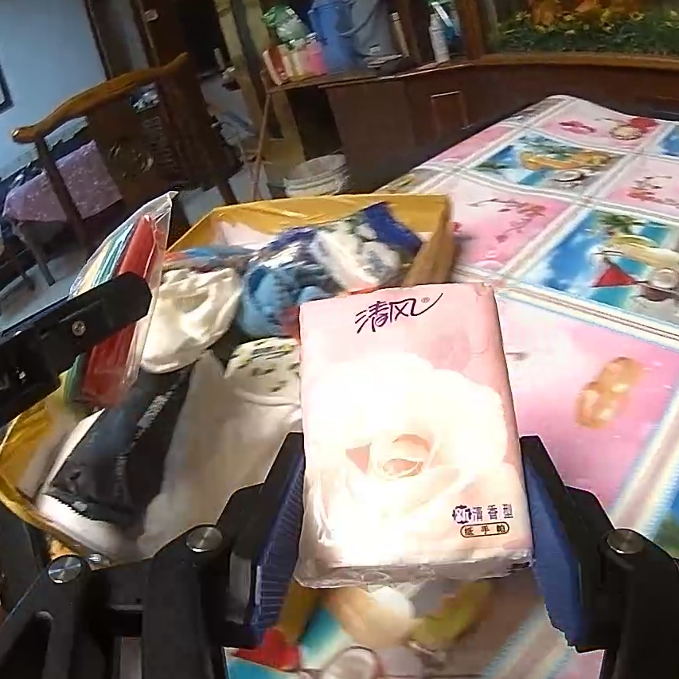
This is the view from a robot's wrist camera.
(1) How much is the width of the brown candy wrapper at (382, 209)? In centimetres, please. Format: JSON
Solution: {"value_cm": null}
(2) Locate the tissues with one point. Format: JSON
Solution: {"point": [410, 429]}
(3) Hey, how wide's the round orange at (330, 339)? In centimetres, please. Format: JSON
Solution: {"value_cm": null}
